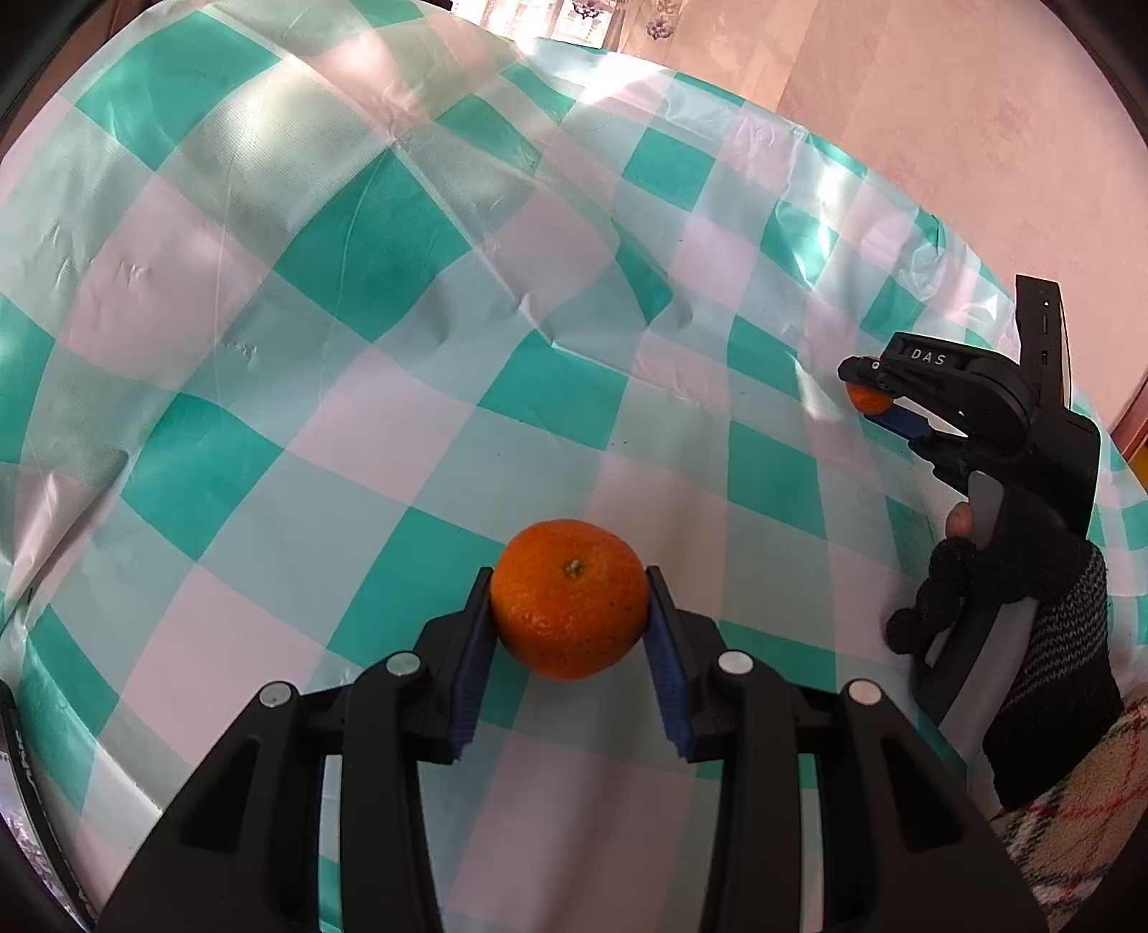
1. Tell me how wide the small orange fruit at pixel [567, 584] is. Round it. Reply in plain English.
roughly 0.04m
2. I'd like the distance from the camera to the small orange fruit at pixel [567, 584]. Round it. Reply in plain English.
Around 0.10m.
